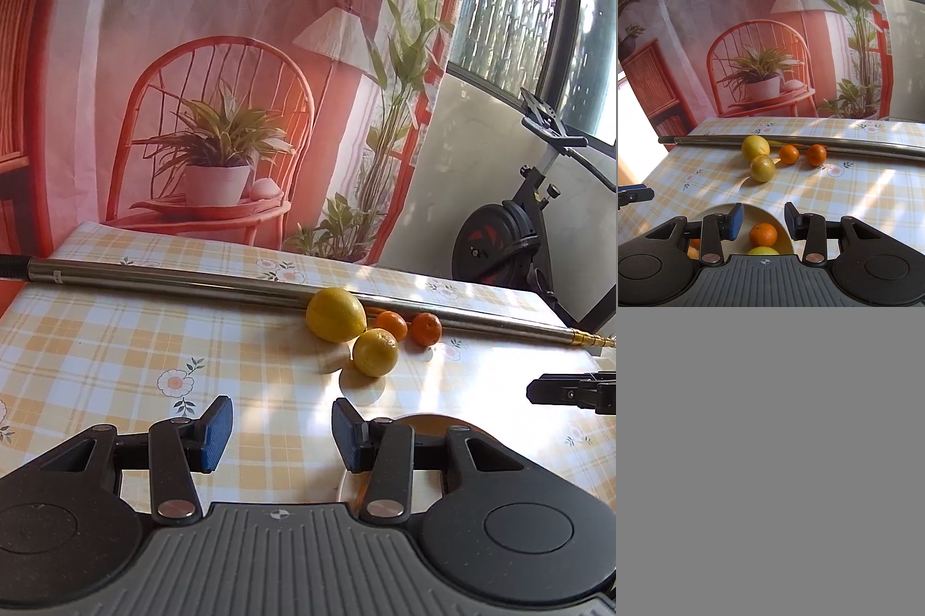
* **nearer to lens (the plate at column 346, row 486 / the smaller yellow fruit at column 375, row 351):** The plate.
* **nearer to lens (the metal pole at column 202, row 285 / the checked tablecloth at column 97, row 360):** The checked tablecloth.
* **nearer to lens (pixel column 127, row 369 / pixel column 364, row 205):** Pixel column 127, row 369.
